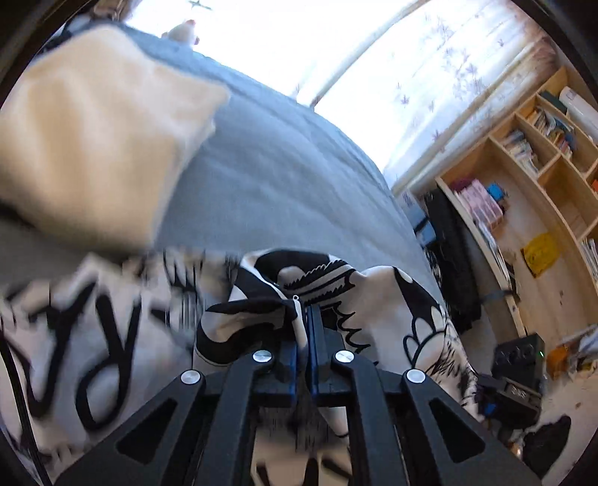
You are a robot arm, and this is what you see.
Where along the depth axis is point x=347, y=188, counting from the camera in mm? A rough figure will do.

576 mm

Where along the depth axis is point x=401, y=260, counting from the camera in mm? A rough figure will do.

589 mm

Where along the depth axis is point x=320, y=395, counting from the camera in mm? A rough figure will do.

66 mm

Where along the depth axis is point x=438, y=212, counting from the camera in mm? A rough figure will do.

1053 mm

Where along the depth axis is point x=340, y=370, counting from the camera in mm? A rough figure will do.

75 mm

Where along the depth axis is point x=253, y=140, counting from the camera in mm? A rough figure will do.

387 mm

